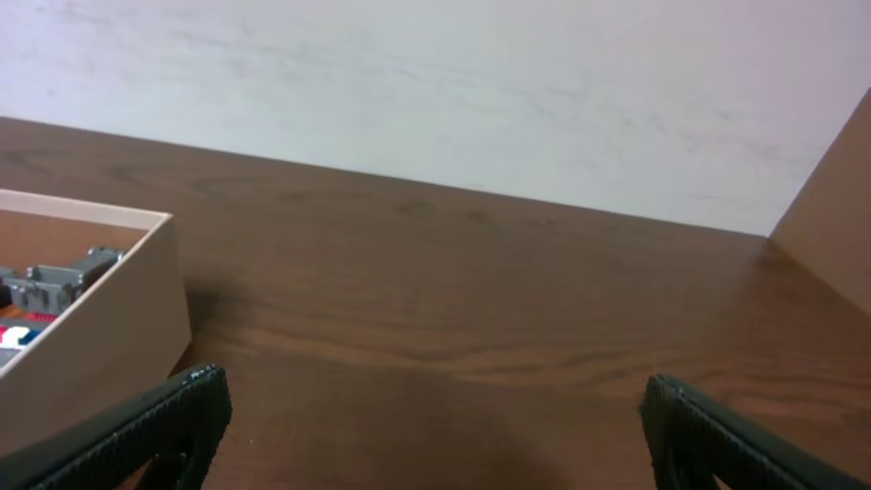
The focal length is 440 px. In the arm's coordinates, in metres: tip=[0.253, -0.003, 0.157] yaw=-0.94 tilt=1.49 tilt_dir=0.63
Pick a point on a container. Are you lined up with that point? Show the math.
Container: at (95, 342)
Going straight down, the gripper lands: below the image
Offset right in the image ≈ -0.151 m
Offset up in the image ≈ 0.089 m
Image right, in the arm's axes = (cos(yaw), sin(yaw)) = (cos(-0.94), sin(-0.94)) = (0.590, -0.808)
Image up, in the arm's axes = (-sin(yaw), cos(yaw)) = (0.808, 0.590)
Move = offset right × image right + offset up × image up = -0.151 × (0.590, -0.808) + 0.089 × (0.808, 0.590) = (-0.017, 0.175) m
Target = tip + move = (0.253, -0.003) + (-0.017, 0.175) = (0.236, 0.172) m
Distance to move = √((-0.017)² + 0.175²) = 0.176 m
Lined up (within 0.02 m)? 0.176 ≥ 0.02, so no
